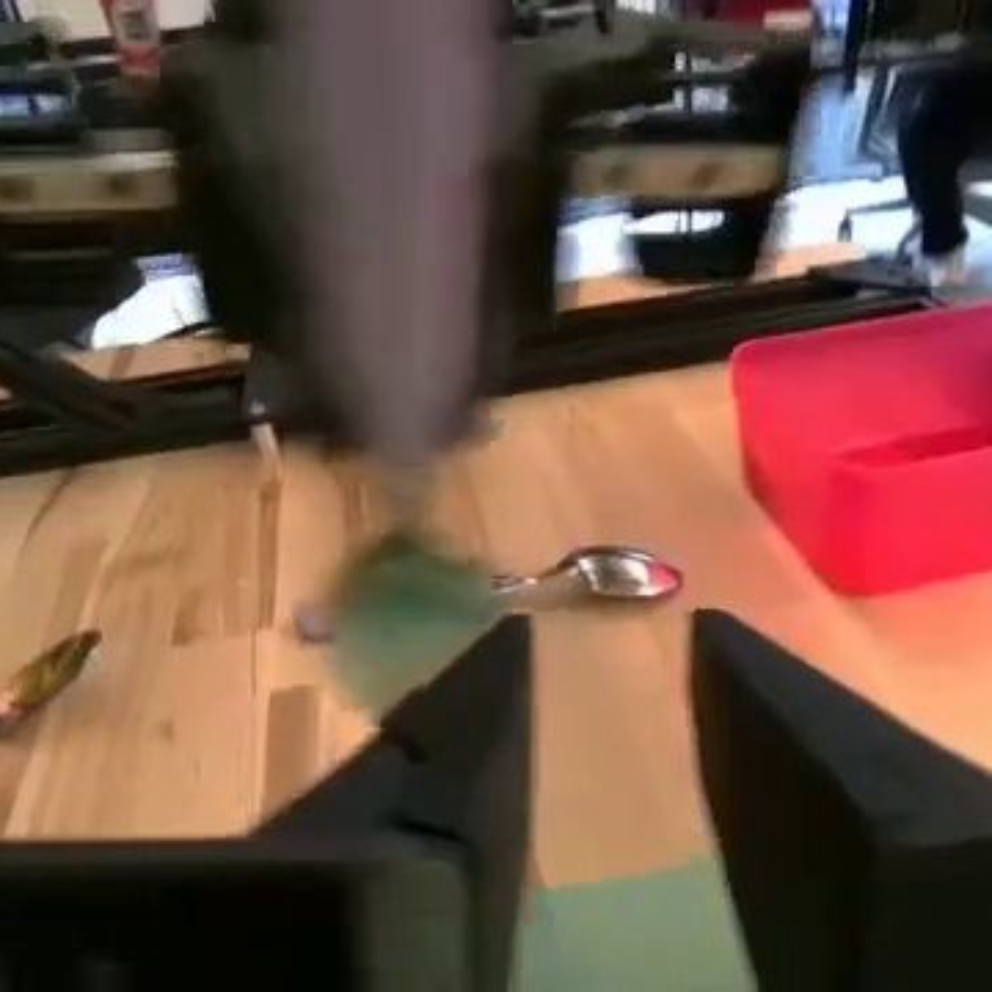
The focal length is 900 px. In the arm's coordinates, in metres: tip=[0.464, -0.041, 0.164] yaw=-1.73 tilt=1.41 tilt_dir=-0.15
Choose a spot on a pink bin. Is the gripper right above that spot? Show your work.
Pink bin: at (949, 431)
Spot straight below the gripper: below the picture
Offset right in the picture ~ 0.203 m
Offset up in the picture ~ 0.344 m
Picture right, in the arm's axes = (cos(yaw), sin(yaw)) = (cos(-1.73), sin(-1.73)) = (-0.159, -0.987)
Picture up, in the arm's axes = (-sin(yaw), cos(yaw)) = (0.987, -0.159)
Move = offset right * picture right + offset up * picture up = 0.203 * (-0.159, -0.987) + 0.344 * (0.987, -0.159) = (0.307, -0.255) m
Goal = tip + move = (0.464, -0.041) + (0.307, -0.255) = (0.771, -0.296) m
Length of the move = sqrt(0.307**2 + (-0.255)**2) = 0.399 m
Lined up (within 0.02 m)? 0.399 >= 0.02, so no
